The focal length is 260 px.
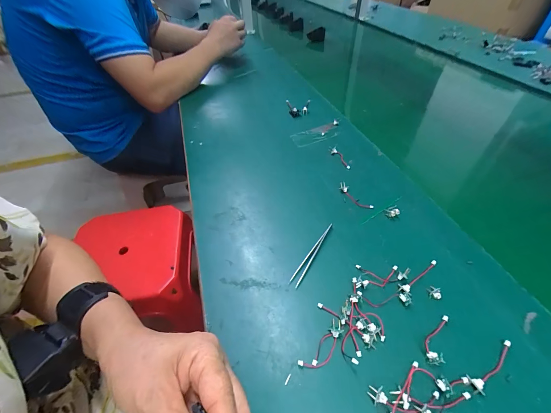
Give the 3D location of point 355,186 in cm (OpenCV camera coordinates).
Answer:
(12.9, -3.3, 41.3)

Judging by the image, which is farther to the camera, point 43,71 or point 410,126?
point 410,126

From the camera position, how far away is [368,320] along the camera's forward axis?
0.265 m

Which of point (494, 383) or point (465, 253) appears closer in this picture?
point (494, 383)

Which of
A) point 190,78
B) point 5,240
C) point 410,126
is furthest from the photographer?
point 410,126

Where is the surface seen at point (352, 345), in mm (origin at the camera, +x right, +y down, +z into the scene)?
(76, 137, 253)

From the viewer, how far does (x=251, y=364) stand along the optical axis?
0.247 m

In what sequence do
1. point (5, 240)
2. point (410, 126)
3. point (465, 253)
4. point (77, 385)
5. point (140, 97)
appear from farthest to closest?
1. point (410, 126)
2. point (140, 97)
3. point (465, 253)
4. point (77, 385)
5. point (5, 240)

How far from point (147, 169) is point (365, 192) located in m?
0.812

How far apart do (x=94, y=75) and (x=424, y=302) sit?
93.9 cm

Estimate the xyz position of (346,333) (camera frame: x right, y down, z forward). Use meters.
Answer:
(0.071, 0.129, 0.259)

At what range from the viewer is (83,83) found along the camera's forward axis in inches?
29.43

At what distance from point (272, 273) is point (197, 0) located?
105.3cm

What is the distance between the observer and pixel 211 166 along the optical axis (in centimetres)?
48.8

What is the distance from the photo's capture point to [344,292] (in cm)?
28.7

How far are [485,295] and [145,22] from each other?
1.303 metres

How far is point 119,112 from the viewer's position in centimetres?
78.4

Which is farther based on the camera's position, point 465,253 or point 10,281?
point 465,253

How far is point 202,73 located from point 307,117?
1.447 ft

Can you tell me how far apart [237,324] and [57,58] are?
2.952 ft

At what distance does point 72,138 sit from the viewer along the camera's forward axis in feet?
2.835

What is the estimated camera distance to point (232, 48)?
0.842 m

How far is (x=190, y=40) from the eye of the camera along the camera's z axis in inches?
41.68
